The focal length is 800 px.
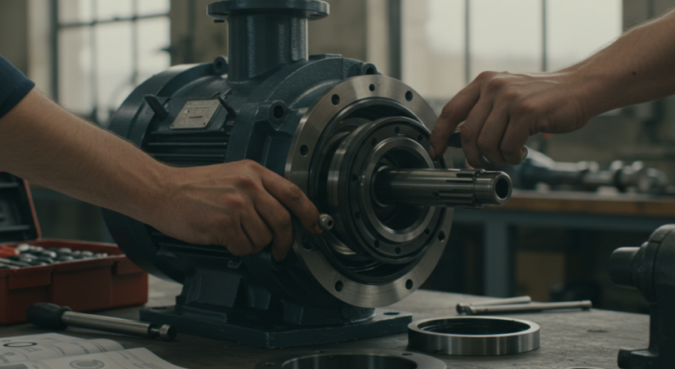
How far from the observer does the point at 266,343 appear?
1043 mm

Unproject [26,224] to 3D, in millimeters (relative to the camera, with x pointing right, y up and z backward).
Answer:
(-623, -80, -1594)

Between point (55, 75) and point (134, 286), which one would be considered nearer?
point (134, 286)

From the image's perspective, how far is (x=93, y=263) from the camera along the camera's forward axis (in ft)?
4.38

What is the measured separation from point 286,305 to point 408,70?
145 inches

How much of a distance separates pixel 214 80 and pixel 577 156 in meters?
2.98

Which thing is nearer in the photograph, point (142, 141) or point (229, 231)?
point (229, 231)

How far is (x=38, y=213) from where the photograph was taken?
632cm

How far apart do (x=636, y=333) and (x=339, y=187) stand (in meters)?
0.48

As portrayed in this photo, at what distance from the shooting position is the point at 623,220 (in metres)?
2.61

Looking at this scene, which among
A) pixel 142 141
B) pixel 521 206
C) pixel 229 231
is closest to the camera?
pixel 229 231

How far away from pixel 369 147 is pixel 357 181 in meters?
0.05

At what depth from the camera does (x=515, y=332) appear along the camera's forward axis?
106cm

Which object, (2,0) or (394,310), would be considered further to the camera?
(2,0)

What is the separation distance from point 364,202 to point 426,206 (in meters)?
0.11

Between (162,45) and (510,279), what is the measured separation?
3672mm

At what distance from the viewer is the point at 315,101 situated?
1078 millimetres

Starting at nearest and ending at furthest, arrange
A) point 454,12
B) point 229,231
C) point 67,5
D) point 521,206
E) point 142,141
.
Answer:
point 229,231
point 142,141
point 521,206
point 454,12
point 67,5

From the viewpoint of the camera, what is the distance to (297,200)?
101 cm

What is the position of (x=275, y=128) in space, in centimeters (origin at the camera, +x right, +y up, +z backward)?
(-8, 8, -106)

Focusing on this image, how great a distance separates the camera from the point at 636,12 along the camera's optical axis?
364 cm

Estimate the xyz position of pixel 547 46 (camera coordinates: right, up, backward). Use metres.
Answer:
(1.06, 0.69, -4.02)

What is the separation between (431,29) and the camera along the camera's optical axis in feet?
14.9
